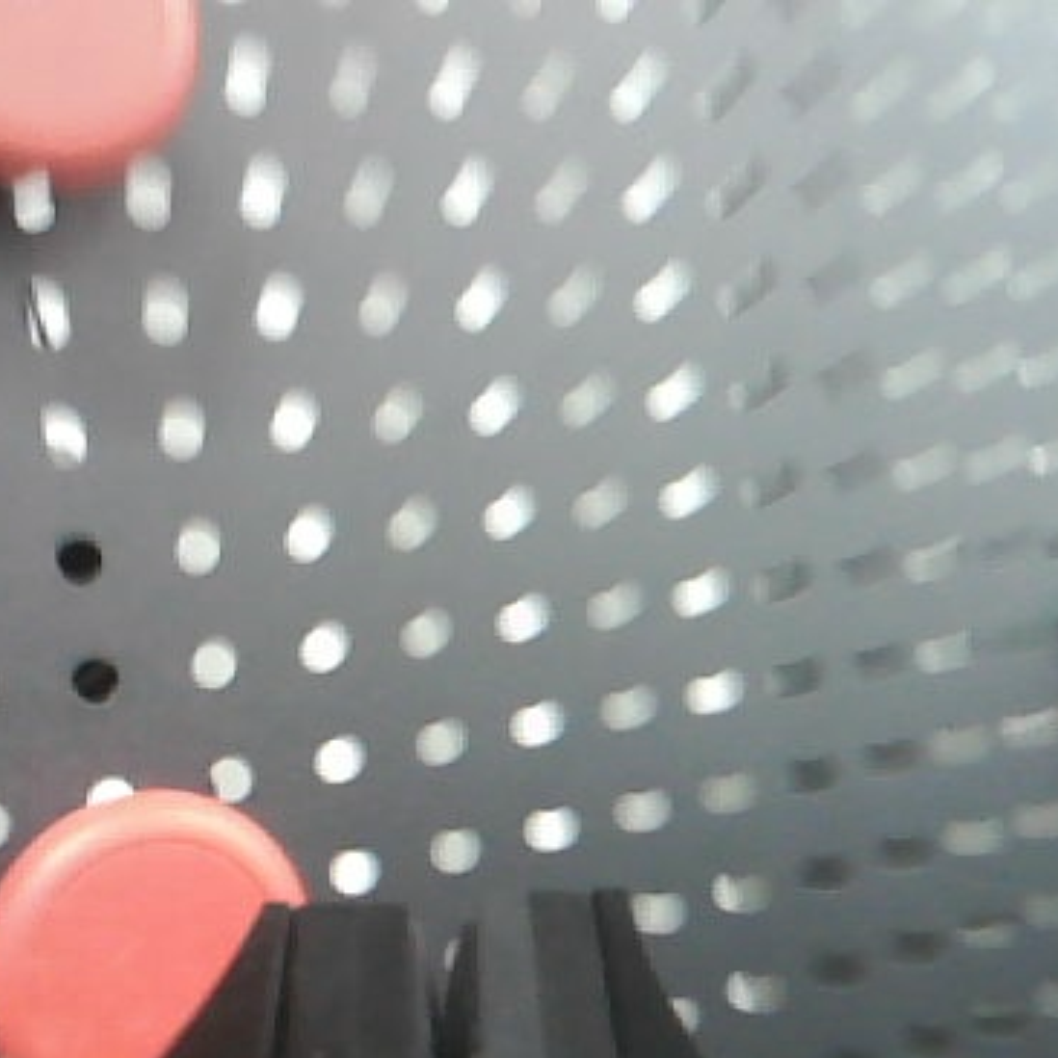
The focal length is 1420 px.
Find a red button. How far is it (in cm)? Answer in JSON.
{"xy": [119, 912], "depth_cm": 16.9}
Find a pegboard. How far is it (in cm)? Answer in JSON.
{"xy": [596, 440], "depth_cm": 22.1}
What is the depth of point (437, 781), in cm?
21.1
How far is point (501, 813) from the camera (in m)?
0.21
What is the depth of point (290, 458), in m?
0.20
